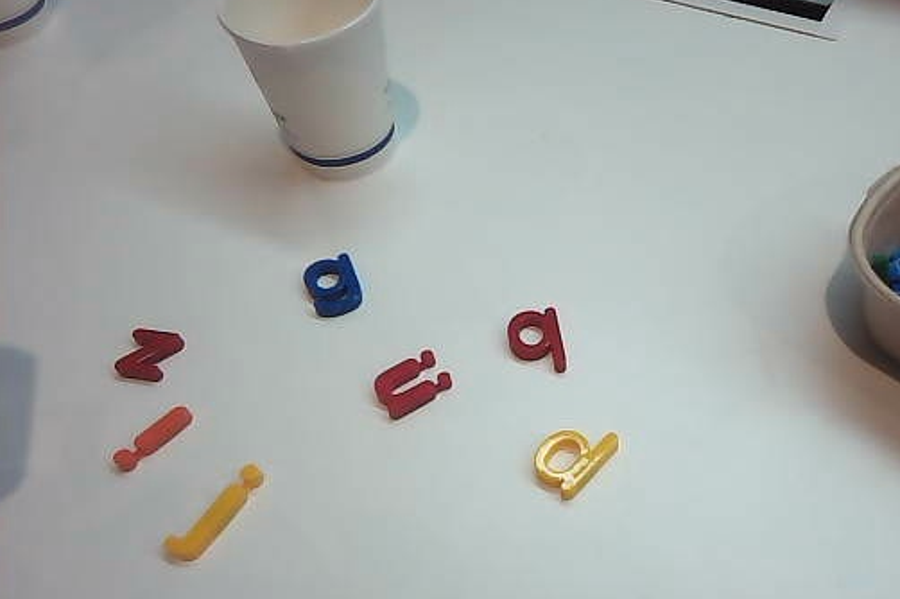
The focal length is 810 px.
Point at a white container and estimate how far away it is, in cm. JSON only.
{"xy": [302, 17], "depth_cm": 40.5}
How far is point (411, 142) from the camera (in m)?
0.44
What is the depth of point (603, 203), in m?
0.40
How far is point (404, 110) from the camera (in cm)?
45.5
